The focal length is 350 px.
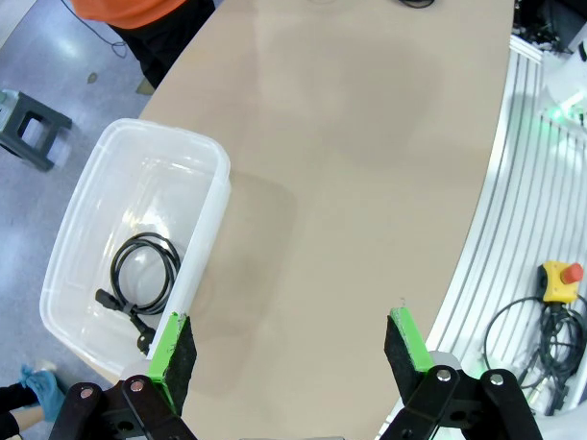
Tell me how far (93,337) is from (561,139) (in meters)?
1.06

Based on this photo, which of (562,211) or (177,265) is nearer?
(177,265)

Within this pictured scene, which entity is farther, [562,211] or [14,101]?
[14,101]

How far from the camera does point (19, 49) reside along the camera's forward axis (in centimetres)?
189.0

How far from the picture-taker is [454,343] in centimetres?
59.3

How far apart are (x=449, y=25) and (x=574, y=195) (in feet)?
1.59

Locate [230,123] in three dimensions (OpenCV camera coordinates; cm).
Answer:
(-10.6, -16.3, 56.6)

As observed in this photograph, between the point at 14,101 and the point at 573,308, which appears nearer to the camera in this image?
the point at 573,308

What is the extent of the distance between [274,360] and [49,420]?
58.96 inches

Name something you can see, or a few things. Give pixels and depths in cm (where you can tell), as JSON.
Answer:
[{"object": "bare tan table", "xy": [349, 184], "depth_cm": 52.6}, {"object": "clear bin", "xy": [214, 199]}, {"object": "bin coil", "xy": [145, 272], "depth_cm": 50.6}]

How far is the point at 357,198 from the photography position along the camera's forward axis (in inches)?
20.47

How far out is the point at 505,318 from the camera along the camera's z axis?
592 millimetres

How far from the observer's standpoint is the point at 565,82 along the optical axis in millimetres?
620

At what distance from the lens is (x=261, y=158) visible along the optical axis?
1.790ft

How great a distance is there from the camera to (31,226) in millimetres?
1563

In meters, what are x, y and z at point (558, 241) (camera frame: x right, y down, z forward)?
(0.590, 0.044, 0.615)

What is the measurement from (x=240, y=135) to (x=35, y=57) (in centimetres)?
244.6

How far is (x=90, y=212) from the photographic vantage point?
46.7 centimetres
